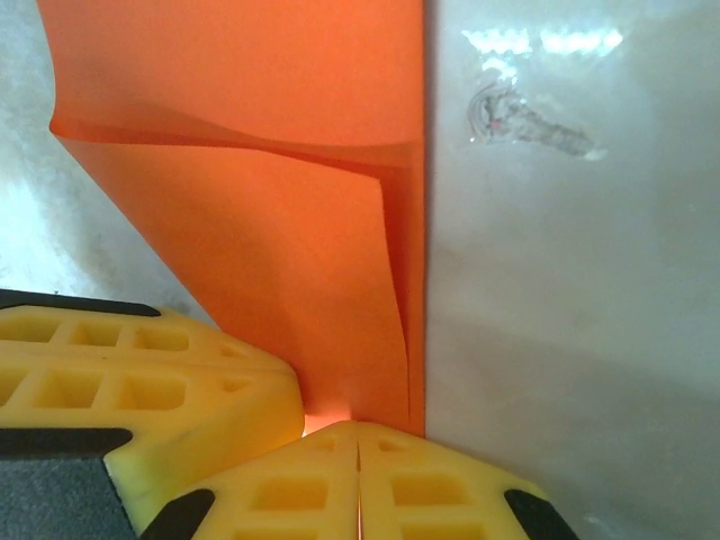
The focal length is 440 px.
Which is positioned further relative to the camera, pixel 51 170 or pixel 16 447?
pixel 51 170

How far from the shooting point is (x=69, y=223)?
133mm

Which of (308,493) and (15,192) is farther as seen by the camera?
(15,192)

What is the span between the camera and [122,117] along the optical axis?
0.297 feet

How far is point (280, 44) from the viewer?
0.201 feet

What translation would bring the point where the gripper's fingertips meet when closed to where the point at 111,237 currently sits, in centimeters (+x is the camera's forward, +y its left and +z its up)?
(2.7, 6.9, 4.5)

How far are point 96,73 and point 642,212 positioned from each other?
0.326 ft

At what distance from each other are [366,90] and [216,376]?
0.06m

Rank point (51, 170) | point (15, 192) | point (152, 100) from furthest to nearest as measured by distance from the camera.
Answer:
point (15, 192), point (51, 170), point (152, 100)

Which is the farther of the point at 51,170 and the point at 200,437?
the point at 51,170

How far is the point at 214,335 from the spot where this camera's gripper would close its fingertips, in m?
0.04

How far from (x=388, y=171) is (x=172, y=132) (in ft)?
0.16

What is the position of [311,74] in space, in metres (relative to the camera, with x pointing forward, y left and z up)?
(0.061, 0.007, 0.028)

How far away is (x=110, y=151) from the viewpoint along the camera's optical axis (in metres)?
0.10

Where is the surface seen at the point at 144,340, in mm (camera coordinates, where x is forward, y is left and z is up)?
(94, 46, -14)

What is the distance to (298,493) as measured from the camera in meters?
0.07

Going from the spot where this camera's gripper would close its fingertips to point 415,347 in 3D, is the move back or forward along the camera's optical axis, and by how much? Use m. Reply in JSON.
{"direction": "back", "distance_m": 0.023}

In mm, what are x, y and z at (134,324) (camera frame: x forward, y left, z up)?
(95, 49, -11)

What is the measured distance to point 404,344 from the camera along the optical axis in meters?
0.07

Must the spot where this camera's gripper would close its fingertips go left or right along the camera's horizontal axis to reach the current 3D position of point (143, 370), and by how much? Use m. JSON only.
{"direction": "left", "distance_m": 0.040}

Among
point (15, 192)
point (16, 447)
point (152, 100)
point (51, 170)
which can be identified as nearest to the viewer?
point (16, 447)

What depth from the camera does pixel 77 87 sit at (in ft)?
0.31

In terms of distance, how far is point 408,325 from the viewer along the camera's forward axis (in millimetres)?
69

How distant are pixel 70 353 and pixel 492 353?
74 mm

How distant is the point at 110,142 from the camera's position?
9.6 centimetres

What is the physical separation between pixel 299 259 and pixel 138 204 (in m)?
0.05

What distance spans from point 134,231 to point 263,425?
62 millimetres
